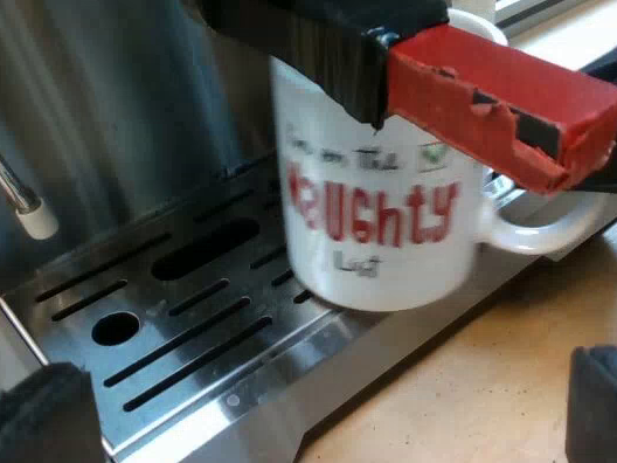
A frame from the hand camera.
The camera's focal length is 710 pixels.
What's the range from the camera to the light wooden desk at column 492, row 421, in inches?

Depth: 12.0 inches.

The spot at column 498, row 239 and the light wooden desk at column 492, row 421: distance, in inches?

They're about 3.2 inches apart.

What's the depth to the spot at column 498, row 239, in inches?

About 11.4 inches from the camera.

Are the camera and the spot at column 354, row 62 more than 9.7 inches apart?

No.

Does the spot at column 582, row 244 appear deeper in the image than the spot at column 171, row 83?

Yes.

closest to cam between the spot at column 258, row 157 and the spot at column 404, row 91?

Going with the spot at column 404, row 91.

Estimate the distance between the camera and the spot at column 25, row 177. [inches]

11.7 inches or so.

Q: distance between the spot at column 171, row 83 and the spot at column 354, row 62, in inches?

About 7.2 inches apart.

